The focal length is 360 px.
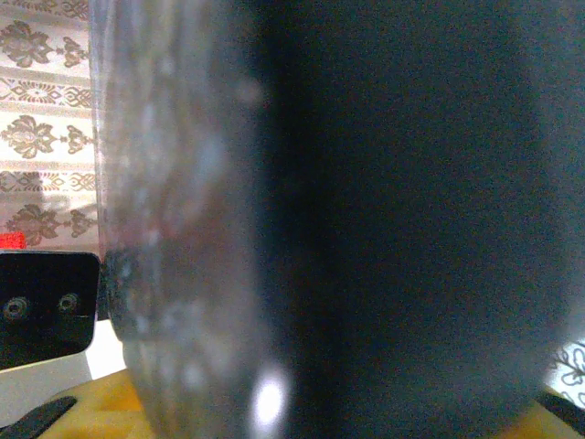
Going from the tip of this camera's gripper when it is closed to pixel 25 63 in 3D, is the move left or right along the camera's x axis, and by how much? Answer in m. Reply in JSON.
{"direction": "left", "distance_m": 0.427}

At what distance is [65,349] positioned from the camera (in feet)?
0.47

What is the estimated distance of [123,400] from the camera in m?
0.07

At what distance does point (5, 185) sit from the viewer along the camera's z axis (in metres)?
0.56

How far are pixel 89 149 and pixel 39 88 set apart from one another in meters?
0.12

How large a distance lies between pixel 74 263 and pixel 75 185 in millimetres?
546

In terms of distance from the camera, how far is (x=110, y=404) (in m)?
0.06

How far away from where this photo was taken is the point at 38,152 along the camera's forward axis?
576 millimetres

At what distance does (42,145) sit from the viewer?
57.8cm

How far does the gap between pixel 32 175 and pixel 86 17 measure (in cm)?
27.7

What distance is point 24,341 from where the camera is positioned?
13.1 cm

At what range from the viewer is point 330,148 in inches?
3.96

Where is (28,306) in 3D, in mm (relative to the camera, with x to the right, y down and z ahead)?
(-100, 33, 133)

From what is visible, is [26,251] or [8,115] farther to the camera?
[8,115]

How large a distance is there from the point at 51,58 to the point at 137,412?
2.284 ft

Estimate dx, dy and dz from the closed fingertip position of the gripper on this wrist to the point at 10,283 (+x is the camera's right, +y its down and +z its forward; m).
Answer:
(-0.105, -0.012, 0.035)

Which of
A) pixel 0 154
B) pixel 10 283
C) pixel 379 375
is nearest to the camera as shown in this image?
pixel 379 375

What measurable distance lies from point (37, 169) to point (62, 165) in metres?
0.04

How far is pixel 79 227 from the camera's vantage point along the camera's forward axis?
0.61m

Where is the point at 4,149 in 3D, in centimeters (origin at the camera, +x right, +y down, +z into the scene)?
(-45.7, -10.9, 55.4)

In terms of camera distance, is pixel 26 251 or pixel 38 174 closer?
pixel 26 251

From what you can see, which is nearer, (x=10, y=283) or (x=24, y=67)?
(x=10, y=283)

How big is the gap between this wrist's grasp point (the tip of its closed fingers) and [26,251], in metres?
0.11

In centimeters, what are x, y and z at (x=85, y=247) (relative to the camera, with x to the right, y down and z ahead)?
(-36.9, 4.9, 62.3)

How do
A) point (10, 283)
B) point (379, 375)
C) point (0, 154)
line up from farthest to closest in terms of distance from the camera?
1. point (0, 154)
2. point (10, 283)
3. point (379, 375)

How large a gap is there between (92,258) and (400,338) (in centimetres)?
13.0
